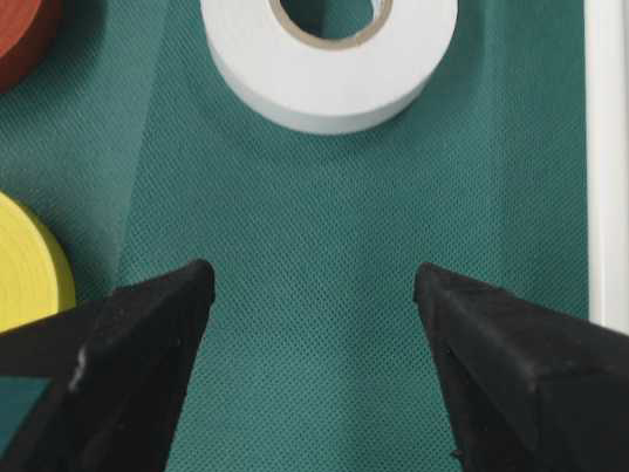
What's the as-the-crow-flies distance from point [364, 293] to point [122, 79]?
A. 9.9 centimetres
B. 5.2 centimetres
A. 9.9 centimetres
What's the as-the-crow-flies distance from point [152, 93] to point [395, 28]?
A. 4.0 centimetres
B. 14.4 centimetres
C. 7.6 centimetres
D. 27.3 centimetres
C. 7.6 centimetres
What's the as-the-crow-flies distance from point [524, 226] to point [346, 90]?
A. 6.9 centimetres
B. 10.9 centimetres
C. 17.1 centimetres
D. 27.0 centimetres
A. 6.9 centimetres
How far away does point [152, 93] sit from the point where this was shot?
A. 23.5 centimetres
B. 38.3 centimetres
A. 23.5 centimetres
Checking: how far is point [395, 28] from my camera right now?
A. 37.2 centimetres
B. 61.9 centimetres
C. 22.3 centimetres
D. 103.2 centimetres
C. 22.3 centimetres
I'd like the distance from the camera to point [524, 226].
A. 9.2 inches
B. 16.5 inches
A. 9.2 inches
